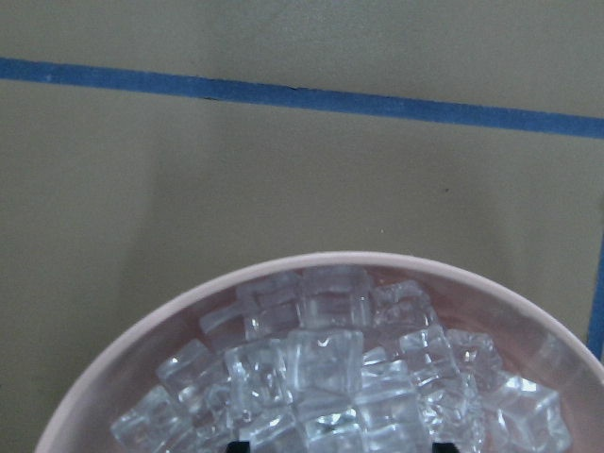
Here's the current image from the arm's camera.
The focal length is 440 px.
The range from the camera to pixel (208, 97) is 215 mm.
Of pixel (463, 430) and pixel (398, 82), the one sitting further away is pixel (398, 82).
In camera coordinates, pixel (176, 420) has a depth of 179 mm.
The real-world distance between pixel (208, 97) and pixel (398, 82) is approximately 94 mm.
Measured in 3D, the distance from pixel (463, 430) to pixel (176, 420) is 117 mm.
